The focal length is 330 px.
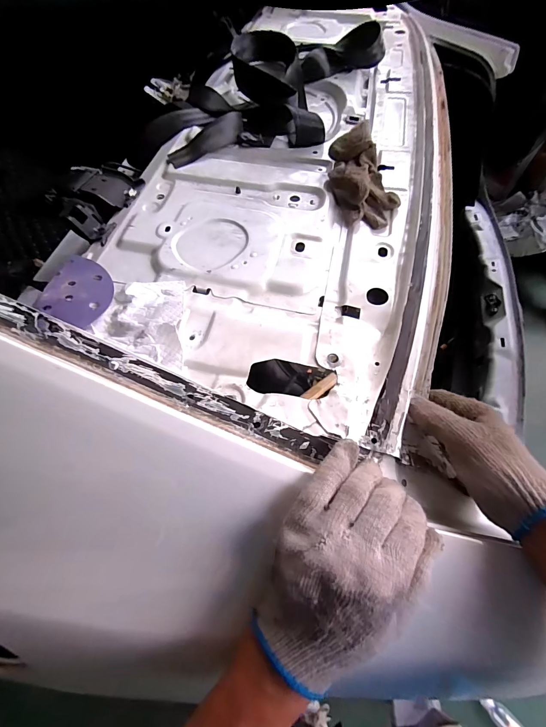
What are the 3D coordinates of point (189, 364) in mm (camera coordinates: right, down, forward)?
(-81, 1, 324)

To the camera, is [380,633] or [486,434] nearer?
[380,633]

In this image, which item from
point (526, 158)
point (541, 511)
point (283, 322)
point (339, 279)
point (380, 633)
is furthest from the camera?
point (526, 158)

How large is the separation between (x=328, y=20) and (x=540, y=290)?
66.19 inches

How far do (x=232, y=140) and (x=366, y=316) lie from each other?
37.7cm

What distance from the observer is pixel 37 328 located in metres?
0.227

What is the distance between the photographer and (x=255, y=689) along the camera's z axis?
22.8cm

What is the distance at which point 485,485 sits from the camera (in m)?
0.275

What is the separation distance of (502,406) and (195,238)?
2.317 feet

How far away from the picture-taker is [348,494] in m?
0.238

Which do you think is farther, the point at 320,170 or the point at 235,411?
the point at 320,170

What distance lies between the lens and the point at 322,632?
21.5 cm

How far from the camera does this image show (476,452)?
27.6 cm

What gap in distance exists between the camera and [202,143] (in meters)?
0.508

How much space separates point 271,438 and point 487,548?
222 millimetres

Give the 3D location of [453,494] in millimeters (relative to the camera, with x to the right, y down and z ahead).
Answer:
(178, 128, 326)

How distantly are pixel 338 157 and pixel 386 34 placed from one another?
607 millimetres

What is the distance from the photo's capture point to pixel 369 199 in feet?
1.462

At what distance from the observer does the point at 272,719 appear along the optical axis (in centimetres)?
22.1

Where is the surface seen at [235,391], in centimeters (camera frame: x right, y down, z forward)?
(-3.6, 2.6, 31.6)

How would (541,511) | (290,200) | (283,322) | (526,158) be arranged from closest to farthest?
(541,511) → (283,322) → (290,200) → (526,158)

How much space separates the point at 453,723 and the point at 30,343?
40.03 inches

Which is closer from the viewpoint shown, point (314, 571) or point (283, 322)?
point (314, 571)
